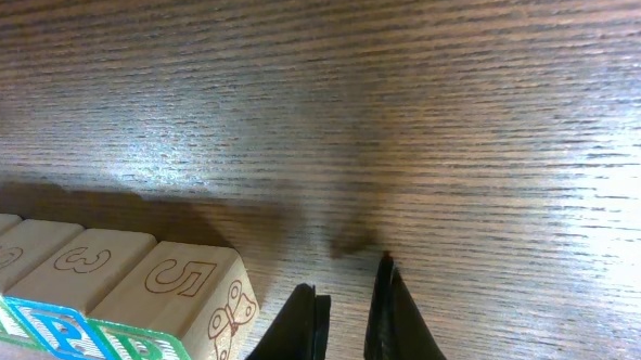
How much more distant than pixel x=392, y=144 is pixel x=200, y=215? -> 2.9 cm
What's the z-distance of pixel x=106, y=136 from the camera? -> 9.8 cm
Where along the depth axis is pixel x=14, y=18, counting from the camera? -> 8.6 cm
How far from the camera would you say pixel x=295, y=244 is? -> 10.0 cm
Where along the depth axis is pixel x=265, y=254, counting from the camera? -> 10.6 cm
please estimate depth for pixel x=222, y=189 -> 9.6 cm
